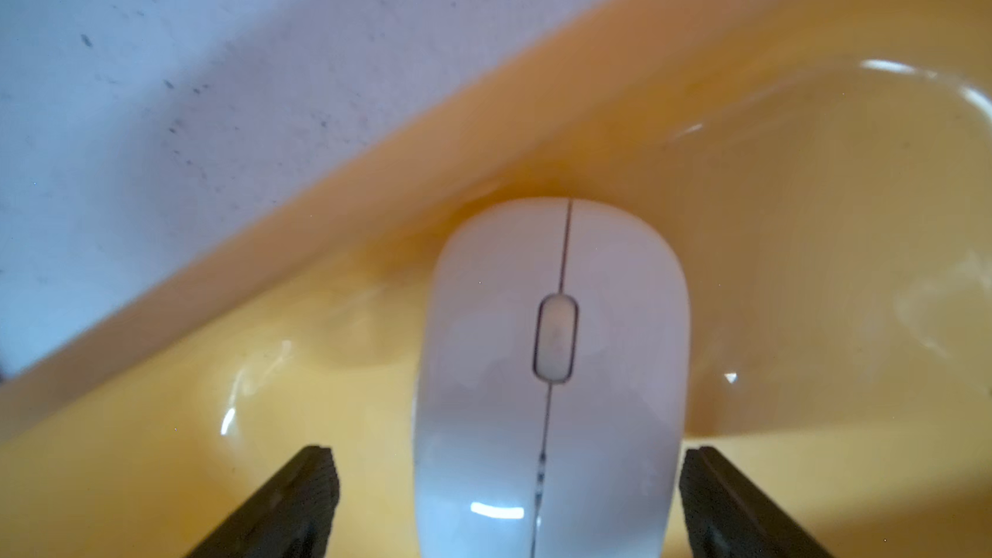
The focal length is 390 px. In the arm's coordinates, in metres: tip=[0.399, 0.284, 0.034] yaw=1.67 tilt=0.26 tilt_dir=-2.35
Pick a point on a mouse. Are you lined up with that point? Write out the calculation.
Mouse: at (550, 383)
Where the gripper would land: (518, 470)
Offset right in the image ≈ 0.008 m
Offset up in the image ≈ 0.027 m
Image right, in the arm's axes = (cos(yaw), sin(yaw)) = (cos(1.67), sin(1.67)) = (-0.099, 0.995)
Image up, in the arm's axes = (-sin(yaw), cos(yaw)) = (-0.995, -0.099)
Move = offset right * image right + offset up * image up = 0.008 * (-0.099, 0.995) + 0.027 * (-0.995, -0.099) = (-0.028, 0.005) m
Target = tip + move = (0.399, 0.284) + (-0.028, 0.005) = (0.371, 0.289) m
Distance to move = sqrt((-0.028)^2 + 0.005^2) = 0.028 m
Lined up (within 0.02 m)? 0.028 >= 0.02, so no
